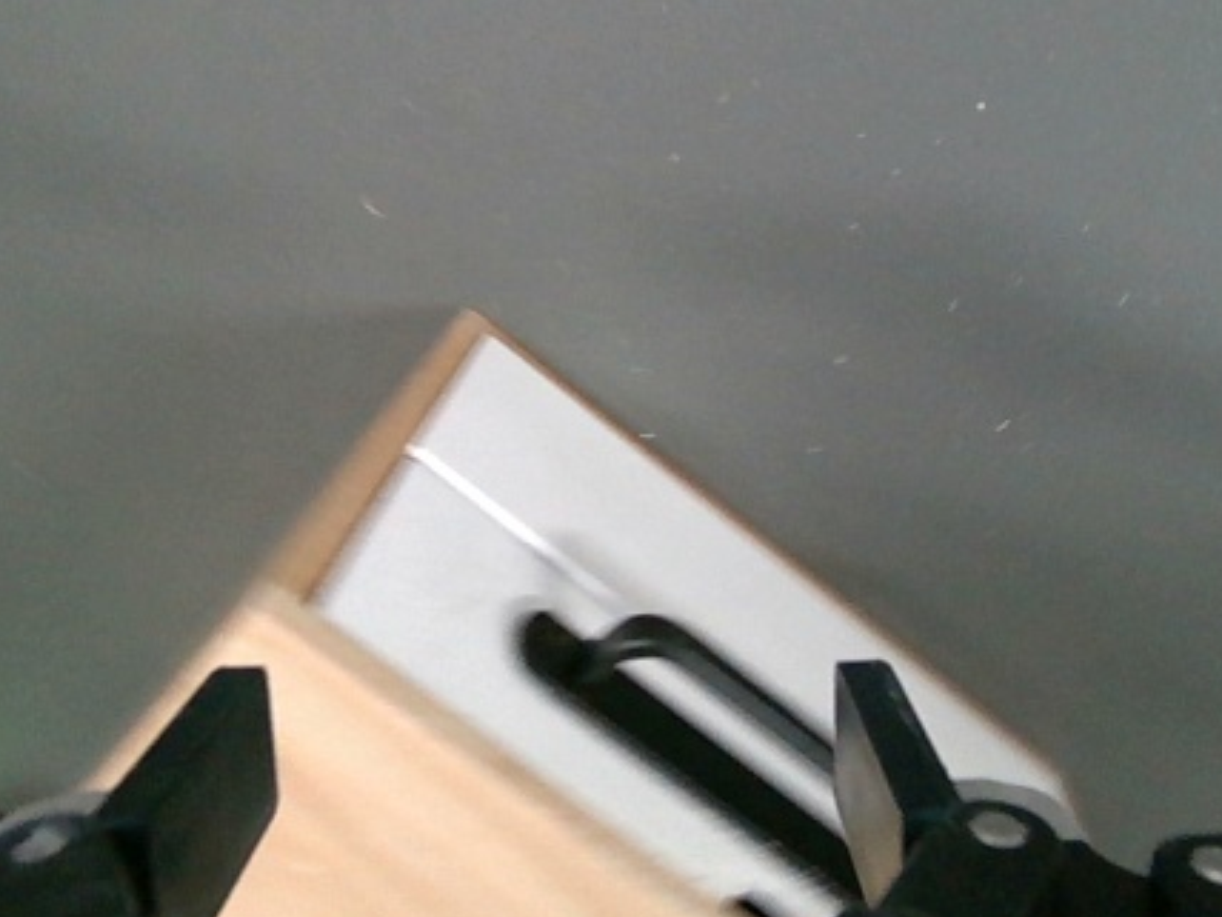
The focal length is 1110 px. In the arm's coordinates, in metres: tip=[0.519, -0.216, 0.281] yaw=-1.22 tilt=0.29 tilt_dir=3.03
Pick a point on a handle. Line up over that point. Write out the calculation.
Handle: at (749, 692)
Going straight down, the gripper lands at: (694, 237)
Offset right in the picture ≈ 0.027 m
Offset up in the picture ≈ -0.100 m
Picture right, in the arm's axes = (cos(yaw), sin(yaw)) = (cos(-1.22), sin(-1.22)) = (0.344, -0.939)
Picture up, in the arm's axes = (-sin(yaw), cos(yaw)) = (0.939, 0.344)
Move = offset right × picture right + offset up × picture up = 0.027 × (0.344, -0.939) + (-0.100) × (0.939, 0.344) = (-0.085, -0.060) m
Goal = tip + move = (0.519, -0.216) + (-0.085, -0.060) = (0.434, -0.276) m
Distance to move = √((-0.085)² + (-0.060)²) = 0.104 m
Lined up to begin with (within 0.02 m)? 0.104 ≥ 0.02, so no
